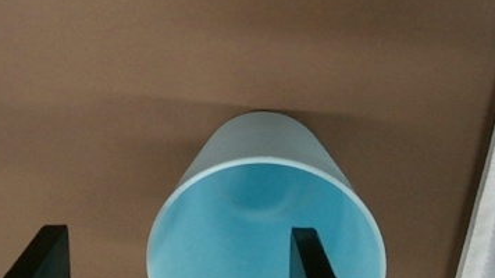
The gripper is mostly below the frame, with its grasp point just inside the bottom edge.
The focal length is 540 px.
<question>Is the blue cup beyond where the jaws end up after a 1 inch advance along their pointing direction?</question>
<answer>Yes</answer>
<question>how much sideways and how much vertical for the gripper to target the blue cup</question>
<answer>Right: 1.4 inches; up: 0.1 inches</answer>
